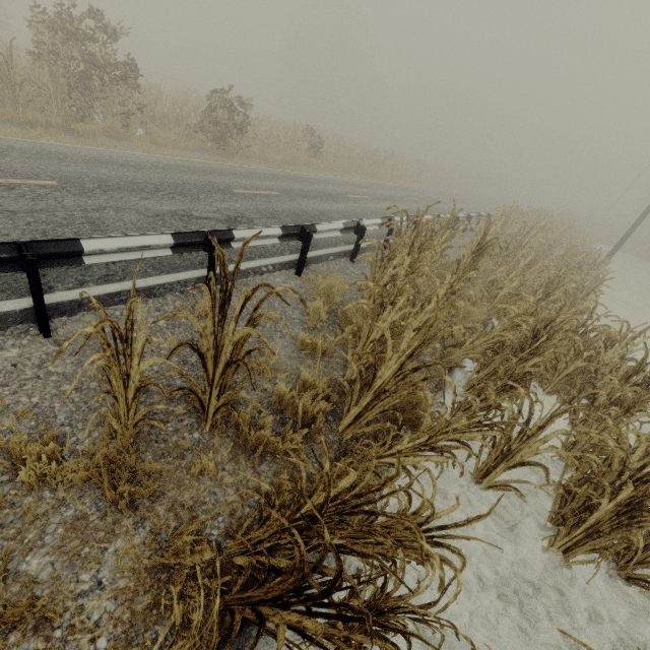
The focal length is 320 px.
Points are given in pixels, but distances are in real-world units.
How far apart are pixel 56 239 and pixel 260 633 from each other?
378 centimetres

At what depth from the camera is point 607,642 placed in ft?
10.1

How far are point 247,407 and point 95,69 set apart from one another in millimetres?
14752

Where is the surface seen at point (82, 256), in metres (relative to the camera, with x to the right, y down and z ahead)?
(-2.66, -0.75, 3.57)

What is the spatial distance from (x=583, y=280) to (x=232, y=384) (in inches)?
347

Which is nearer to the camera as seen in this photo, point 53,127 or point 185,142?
point 53,127

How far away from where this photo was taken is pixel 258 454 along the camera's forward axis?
9.14ft

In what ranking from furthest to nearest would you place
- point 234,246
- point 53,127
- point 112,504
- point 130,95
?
1. point 130,95
2. point 53,127
3. point 234,246
4. point 112,504

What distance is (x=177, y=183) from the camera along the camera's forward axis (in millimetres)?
8281

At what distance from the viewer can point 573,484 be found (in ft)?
11.0

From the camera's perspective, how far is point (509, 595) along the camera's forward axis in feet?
10.3

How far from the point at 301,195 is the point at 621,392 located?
10.0 meters

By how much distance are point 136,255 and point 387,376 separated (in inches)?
131

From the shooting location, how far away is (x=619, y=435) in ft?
11.6

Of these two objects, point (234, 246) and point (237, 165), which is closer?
point (234, 246)

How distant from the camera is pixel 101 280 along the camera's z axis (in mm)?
4250

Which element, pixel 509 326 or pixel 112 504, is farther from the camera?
pixel 509 326

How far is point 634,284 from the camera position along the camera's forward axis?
23.3 metres

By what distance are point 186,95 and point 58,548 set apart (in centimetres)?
2289

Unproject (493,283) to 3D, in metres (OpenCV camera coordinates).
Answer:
(4.17, -1.02, 8.07)

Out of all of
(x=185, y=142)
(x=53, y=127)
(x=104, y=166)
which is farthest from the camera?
(x=185, y=142)

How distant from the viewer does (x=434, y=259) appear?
5781mm
